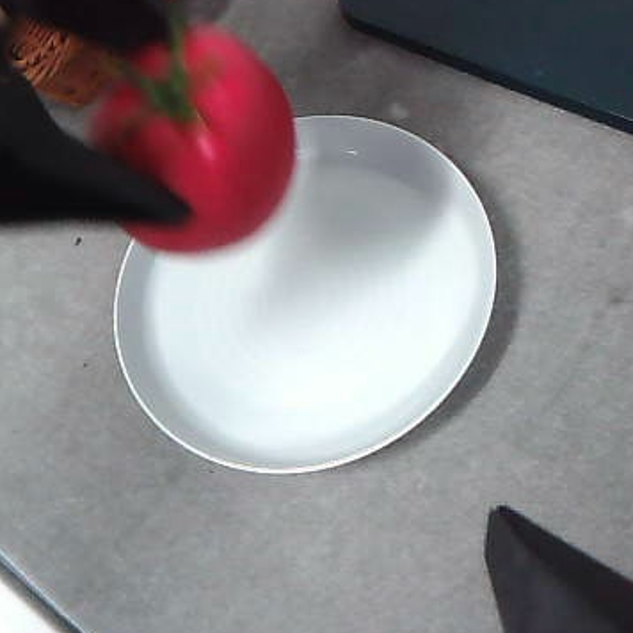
Compared with the jaws, is the plate at column 368, row 347 on the left or the right?
Right.
From the camera, how far is the tomato at column 210, row 139? No need to be exact. Write numbers in words.
Ten inches.
Robot, how far forward along the gripper's axis is the plate at column 368, row 347 from your fingertips? No need to be exact. Write numbers in words.
Nine inches.
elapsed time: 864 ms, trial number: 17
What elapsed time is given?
864 ms
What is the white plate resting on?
The plate is on a gray surface.
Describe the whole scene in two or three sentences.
A round white dish sits on a gray surface, with a red tomato with a green stem held above its edge by a black gripper. A dark object is at the upper right, and part of something brown and woven shows at the upper left. Another black gripper tip is visible at the lower right.
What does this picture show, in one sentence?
It shows a black gripper holding a red tomato near an empty white plate on a gray surface.
